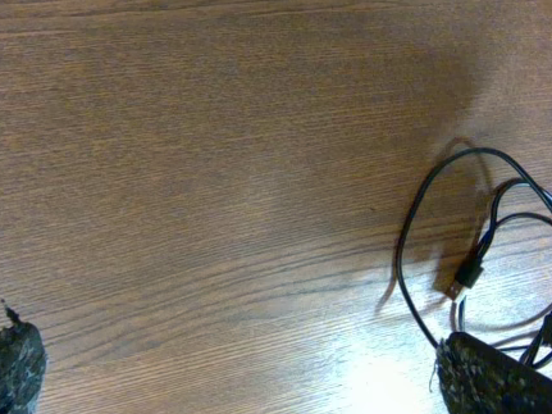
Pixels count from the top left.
**Question:** How much farther from the viewer is the spot at pixel (495, 233) than the spot at pixel (293, 207)?
(A) 5.0 centimeters (B) 3.5 centimeters
**Answer:** (A) 5.0 centimeters

**Question:** The spot at pixel (168, 101) — depth?
(A) 20.8 centimeters (B) 36.6 centimeters
**Answer:** (A) 20.8 centimeters

**Question:** Which sits closer to the camera, the spot at pixel (473, 144) or the spot at pixel (209, 107), in this frame?
(A) the spot at pixel (209, 107) (B) the spot at pixel (473, 144)
**Answer:** (A) the spot at pixel (209, 107)

